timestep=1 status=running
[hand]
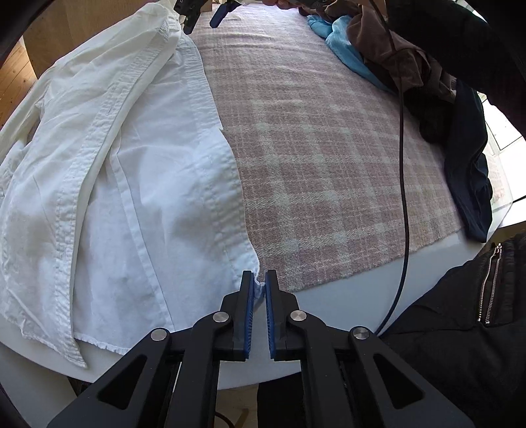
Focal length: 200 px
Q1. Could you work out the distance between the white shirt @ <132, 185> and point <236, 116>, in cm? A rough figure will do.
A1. 12 centimetres

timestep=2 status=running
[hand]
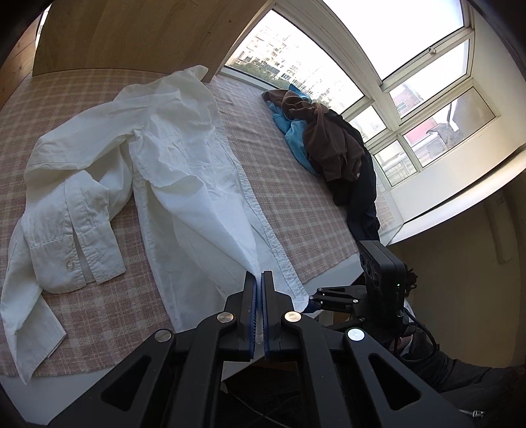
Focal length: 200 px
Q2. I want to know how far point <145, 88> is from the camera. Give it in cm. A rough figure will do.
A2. 30 centimetres

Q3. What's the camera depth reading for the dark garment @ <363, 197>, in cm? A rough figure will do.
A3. 60 centimetres

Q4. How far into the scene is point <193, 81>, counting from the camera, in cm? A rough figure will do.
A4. 31 centimetres

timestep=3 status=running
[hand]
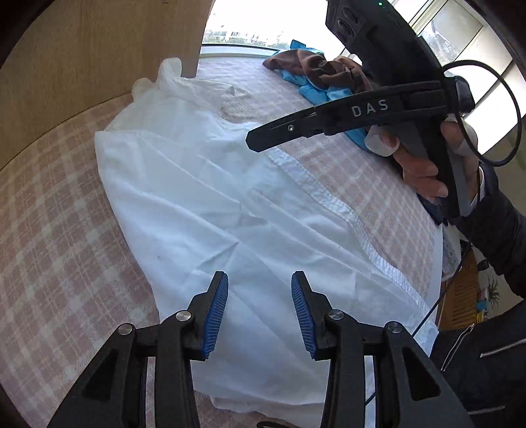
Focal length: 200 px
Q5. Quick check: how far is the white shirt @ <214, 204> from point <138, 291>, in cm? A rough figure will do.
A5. 9 centimetres

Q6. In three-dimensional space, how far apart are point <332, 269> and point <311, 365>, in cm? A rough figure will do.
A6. 9 centimetres

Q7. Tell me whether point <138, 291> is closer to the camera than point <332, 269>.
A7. yes

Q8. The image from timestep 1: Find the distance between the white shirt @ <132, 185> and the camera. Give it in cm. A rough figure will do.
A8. 15 centimetres

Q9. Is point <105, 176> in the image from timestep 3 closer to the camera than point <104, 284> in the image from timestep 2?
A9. yes

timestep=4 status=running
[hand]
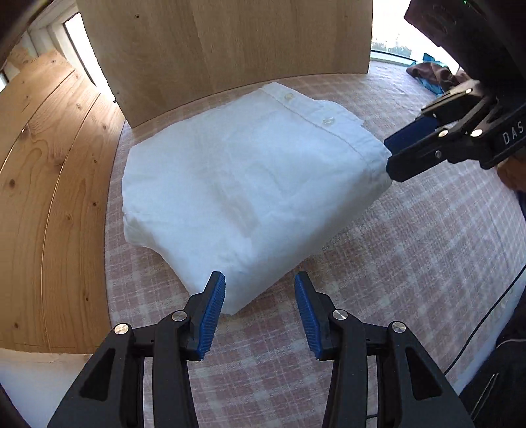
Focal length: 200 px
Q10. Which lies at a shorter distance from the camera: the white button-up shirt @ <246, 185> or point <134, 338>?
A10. point <134, 338>

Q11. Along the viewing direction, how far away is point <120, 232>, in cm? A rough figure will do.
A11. 21 centimetres

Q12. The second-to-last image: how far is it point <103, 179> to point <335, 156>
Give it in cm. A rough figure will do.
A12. 32 centimetres

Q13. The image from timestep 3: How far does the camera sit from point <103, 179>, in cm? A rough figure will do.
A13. 13 centimetres

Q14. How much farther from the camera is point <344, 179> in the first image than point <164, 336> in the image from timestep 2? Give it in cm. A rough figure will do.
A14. 12 centimetres

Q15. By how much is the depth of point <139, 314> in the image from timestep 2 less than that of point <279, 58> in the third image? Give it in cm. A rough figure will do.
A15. 19 centimetres

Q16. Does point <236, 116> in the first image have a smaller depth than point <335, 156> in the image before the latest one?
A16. yes

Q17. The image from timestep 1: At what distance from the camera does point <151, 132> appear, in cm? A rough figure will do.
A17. 17 centimetres

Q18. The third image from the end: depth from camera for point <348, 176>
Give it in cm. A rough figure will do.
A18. 55 centimetres

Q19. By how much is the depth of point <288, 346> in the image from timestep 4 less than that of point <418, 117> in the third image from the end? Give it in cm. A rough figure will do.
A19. 91 centimetres

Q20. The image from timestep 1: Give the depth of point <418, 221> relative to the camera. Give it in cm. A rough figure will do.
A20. 19 centimetres

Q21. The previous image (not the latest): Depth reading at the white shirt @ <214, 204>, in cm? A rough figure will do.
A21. 16 centimetres

